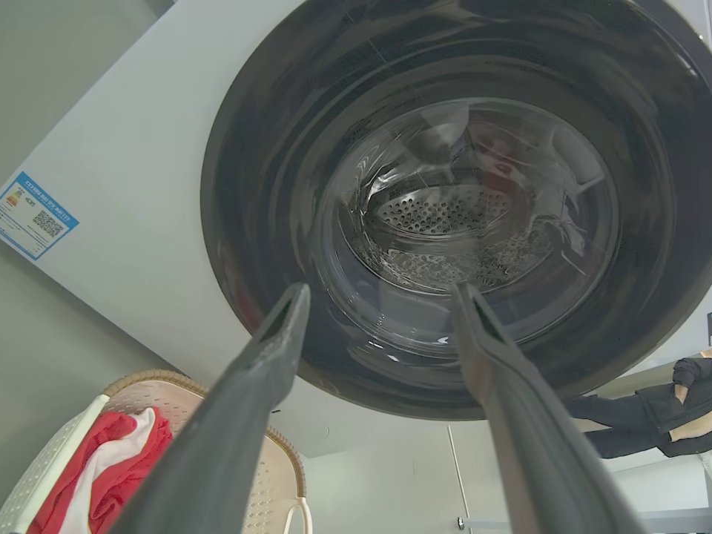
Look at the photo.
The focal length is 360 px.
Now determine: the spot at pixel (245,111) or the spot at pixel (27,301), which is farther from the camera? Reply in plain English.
The spot at pixel (27,301) is more distant.
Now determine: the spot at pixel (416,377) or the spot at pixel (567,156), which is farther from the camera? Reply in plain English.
The spot at pixel (416,377) is more distant.
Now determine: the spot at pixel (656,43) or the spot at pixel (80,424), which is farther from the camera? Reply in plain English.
The spot at pixel (80,424) is more distant.
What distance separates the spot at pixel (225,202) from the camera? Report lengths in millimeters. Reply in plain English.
Looks like 339mm.
